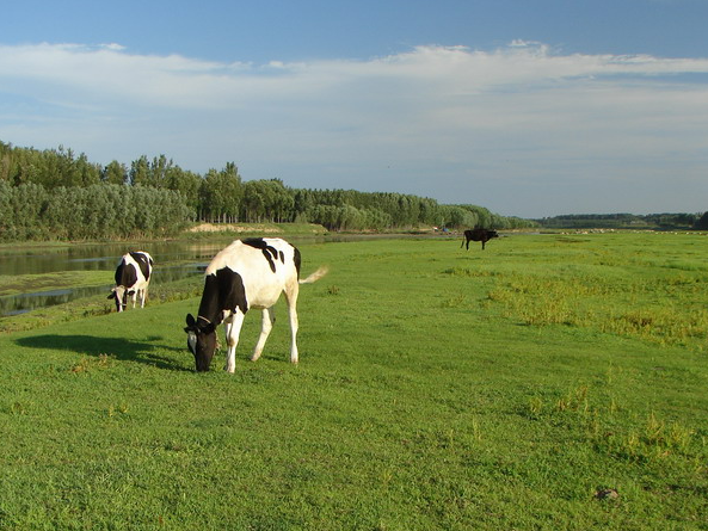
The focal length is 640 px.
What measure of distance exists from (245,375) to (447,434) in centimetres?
481

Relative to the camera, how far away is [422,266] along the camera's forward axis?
3790 cm

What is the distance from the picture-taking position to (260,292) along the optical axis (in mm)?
13137

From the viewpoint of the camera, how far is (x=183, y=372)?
1206 cm

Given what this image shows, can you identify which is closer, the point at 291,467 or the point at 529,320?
the point at 291,467

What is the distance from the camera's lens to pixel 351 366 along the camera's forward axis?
1243 cm

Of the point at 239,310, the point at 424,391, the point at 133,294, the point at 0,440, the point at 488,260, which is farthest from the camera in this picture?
the point at 488,260

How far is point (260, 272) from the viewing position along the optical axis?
43.1ft

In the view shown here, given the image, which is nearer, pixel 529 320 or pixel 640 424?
pixel 640 424

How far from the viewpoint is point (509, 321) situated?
17682mm

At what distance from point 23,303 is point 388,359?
2744 centimetres

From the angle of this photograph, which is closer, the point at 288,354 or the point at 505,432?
the point at 505,432

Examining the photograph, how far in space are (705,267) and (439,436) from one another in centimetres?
2890

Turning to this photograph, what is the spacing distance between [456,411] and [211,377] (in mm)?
4666

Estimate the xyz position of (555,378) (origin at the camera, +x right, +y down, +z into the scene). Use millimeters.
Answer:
(3670, 2068, 11454)

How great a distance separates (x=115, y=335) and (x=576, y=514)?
13.4 metres

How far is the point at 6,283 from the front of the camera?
41.6m

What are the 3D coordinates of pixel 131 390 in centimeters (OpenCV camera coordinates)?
(-377, 213, 1075)

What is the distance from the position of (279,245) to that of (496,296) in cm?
1063

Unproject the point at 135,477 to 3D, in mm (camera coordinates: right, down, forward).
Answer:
(-2423, 2361, 6989)

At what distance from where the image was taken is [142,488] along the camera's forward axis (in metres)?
6.76

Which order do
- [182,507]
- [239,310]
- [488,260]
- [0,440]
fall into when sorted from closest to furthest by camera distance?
1. [182,507]
2. [0,440]
3. [239,310]
4. [488,260]

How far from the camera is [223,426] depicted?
8.81 m
